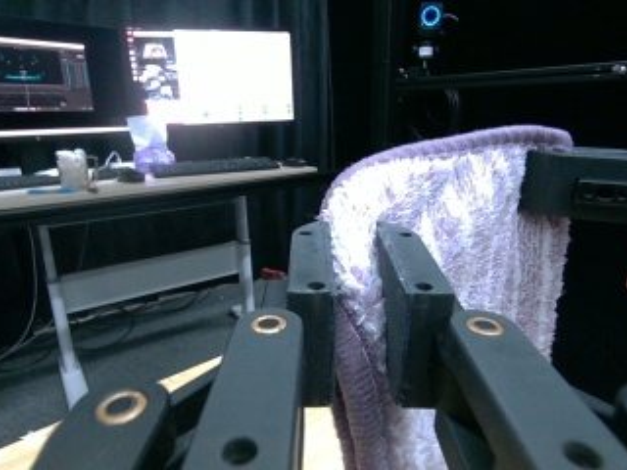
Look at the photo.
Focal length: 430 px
From where this photo was taken, how far away is the spot at pixel column 234, row 106? Report lengths in metres. Round it. Number only.

1.7

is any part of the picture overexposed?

yes, the screen on the right of the desk is so bright that much of it is washed out to white.

How much distance separates the camera from the spot at pixel column 218, row 69? Report lengths in metres. Round it. Number only.

1.7

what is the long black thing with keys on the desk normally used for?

it's a keyboard, used for typing on a computer.

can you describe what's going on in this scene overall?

a black two-fingered gripper is holding a fluffy pale purple cloth with a darker purple edge, and another dark gripper-like part holds it on the right. behind it on the left is a desk with lit monitors, a keyboard and a few small items. the background is mostly dark, with black curtains and a device with a glowing blue ring near the top.

